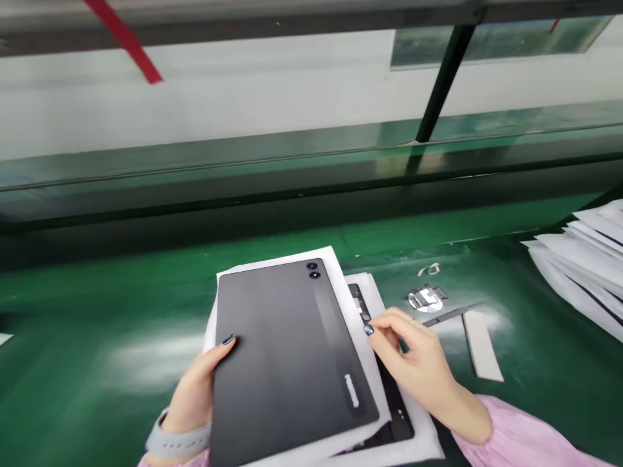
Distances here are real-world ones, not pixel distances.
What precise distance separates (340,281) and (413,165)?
95.4cm

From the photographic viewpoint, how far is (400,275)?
0.380 m

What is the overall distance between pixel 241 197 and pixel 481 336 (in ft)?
2.234

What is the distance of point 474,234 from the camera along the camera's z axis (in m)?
0.437

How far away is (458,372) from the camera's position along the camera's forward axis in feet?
0.884

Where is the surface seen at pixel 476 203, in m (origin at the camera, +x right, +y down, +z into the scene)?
(0.638, -0.155, 0.720)

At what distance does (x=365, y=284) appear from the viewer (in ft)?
1.195

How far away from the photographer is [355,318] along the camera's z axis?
10.20 inches

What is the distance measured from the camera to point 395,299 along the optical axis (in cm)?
35.2

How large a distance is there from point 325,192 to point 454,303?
49.0 centimetres

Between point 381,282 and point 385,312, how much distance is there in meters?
0.140

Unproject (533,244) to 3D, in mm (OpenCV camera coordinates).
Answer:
(450, 30, 370)

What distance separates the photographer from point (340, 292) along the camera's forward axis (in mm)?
282

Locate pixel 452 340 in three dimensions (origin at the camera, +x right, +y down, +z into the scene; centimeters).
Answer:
(22.0, 22.3, 29.8)

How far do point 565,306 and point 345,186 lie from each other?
0.582 metres

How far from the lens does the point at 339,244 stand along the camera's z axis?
1.509ft

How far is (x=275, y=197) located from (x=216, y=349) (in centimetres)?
50.6

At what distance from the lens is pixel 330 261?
31.9 centimetres
